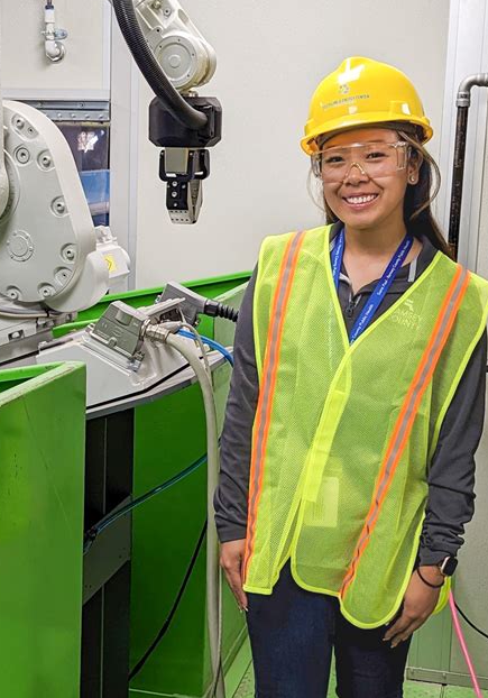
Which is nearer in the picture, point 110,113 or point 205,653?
point 205,653

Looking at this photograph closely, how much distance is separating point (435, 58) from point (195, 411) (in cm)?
138

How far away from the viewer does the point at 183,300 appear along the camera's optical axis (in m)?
2.02

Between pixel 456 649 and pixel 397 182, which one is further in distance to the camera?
pixel 456 649

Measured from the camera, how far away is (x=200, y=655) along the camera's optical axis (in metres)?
2.40

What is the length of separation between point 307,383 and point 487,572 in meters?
1.27

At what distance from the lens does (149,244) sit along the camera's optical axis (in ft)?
10.5

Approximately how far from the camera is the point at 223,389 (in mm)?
2427

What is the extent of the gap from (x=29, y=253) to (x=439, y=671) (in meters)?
1.70

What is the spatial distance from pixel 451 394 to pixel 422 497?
19 cm

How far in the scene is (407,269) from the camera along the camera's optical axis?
160 centimetres

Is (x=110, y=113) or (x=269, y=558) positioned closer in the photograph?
(x=269, y=558)

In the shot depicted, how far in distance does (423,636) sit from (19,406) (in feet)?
5.88

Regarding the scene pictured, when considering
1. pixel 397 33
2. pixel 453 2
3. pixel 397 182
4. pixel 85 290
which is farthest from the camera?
pixel 397 33

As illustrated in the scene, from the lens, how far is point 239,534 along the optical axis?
1.66 metres

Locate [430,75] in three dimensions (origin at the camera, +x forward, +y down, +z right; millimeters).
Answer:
(2866, -851, 580)

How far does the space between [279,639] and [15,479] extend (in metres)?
0.64

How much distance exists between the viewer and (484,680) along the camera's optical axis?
2.63 metres

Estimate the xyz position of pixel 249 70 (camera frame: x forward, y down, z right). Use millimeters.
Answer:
(3040, -921, 19)

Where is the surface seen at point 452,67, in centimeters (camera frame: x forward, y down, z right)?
(239, -73, 54)

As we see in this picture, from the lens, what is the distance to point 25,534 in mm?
1281

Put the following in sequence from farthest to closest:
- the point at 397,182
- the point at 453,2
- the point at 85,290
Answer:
1. the point at 453,2
2. the point at 85,290
3. the point at 397,182

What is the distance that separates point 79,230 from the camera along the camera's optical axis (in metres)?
1.82
